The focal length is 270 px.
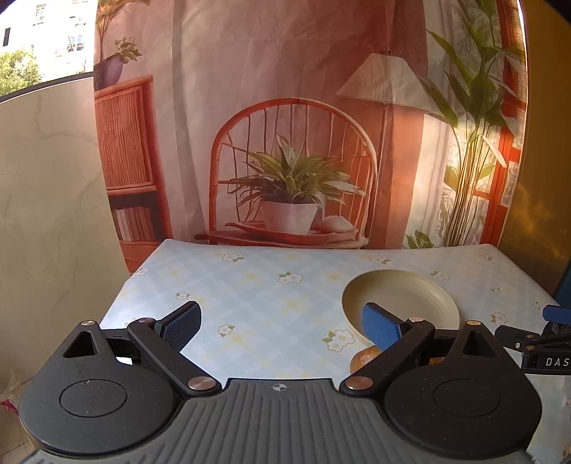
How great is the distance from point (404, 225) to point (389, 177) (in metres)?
0.151

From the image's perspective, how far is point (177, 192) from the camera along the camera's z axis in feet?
2.114

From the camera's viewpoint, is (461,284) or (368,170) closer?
(461,284)

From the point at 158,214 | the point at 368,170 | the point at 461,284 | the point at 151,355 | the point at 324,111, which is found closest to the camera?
the point at 151,355

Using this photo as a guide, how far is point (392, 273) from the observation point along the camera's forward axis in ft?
1.486

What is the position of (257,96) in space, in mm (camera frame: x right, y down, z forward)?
(-49, -317, 528)

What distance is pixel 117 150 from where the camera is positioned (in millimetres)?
581

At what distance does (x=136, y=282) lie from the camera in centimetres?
46.6

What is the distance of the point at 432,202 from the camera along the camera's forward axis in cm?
64.1

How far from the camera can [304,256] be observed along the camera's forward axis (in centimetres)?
55.7

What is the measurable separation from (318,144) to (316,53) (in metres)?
0.214

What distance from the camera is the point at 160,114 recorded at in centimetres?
54.2

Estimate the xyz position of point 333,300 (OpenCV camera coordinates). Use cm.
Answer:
(8.8, 9.8, 43.1)

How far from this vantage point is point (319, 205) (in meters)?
0.648

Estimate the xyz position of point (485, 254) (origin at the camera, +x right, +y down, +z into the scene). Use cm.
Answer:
(53.3, 3.5, 54.3)

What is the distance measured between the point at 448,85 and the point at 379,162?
28.8cm

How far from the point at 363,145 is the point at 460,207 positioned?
35.3 cm

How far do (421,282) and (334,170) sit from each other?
12.77 inches

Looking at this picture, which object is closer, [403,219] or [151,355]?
[151,355]

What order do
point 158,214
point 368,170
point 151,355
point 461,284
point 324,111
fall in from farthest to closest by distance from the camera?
point 158,214 > point 368,170 > point 324,111 > point 461,284 > point 151,355

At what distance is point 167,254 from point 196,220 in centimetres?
15.4

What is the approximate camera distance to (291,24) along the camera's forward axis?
0.439 m

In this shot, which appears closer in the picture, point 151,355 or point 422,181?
point 151,355
